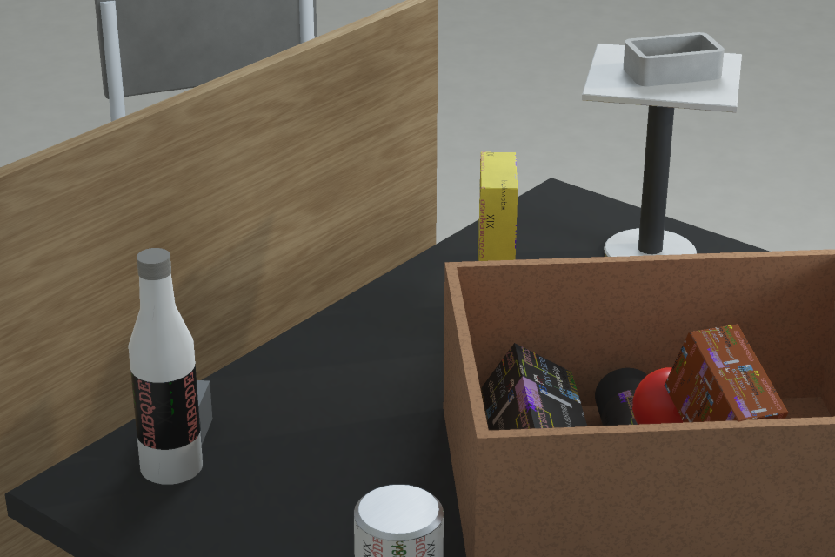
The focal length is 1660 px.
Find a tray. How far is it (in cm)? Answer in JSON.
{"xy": [673, 59], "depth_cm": 182.7}
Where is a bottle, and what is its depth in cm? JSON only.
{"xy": [163, 378], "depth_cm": 151.9}
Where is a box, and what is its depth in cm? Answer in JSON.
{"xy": [721, 379], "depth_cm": 139.5}
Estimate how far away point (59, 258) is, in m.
1.802
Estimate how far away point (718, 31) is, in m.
5.223
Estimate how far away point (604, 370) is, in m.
1.670
